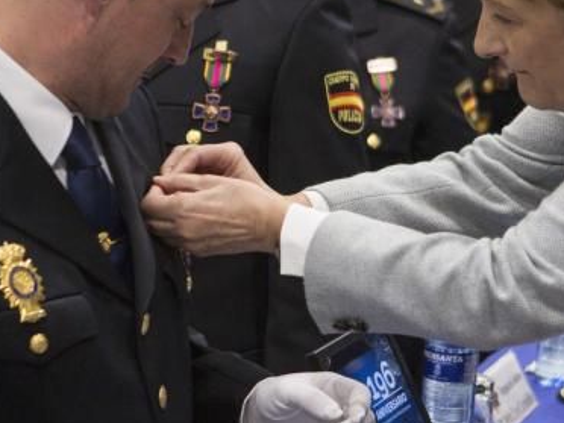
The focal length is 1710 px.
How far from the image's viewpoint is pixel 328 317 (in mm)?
2004

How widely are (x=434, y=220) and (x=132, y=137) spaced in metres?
0.56

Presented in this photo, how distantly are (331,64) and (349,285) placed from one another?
0.93 meters

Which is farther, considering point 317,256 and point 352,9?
point 352,9

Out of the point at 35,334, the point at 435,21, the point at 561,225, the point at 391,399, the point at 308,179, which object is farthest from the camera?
the point at 435,21

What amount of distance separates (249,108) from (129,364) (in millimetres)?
1109

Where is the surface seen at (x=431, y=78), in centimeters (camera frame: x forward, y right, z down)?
(385, 33, -30)

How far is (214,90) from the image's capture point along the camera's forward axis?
2.75 m

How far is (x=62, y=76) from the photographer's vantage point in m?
1.67

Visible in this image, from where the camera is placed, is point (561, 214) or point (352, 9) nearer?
point (561, 214)

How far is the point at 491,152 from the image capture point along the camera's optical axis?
95.7 inches

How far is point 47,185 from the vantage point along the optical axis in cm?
166

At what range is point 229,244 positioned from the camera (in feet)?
6.39

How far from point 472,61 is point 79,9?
9.05 feet

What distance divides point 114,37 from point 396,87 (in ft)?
7.23

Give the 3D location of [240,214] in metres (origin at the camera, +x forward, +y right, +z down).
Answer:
(1.96, -0.05, 0.00)

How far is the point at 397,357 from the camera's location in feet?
7.82

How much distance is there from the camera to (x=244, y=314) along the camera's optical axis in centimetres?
283

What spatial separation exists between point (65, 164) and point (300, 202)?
1.96 ft

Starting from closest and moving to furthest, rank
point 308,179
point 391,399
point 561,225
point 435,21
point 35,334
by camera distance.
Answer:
point 35,334
point 561,225
point 391,399
point 308,179
point 435,21

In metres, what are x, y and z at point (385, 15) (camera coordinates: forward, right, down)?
(3.94, 0.24, -0.45)

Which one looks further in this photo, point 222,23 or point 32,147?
point 222,23

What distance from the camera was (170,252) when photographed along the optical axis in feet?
6.24
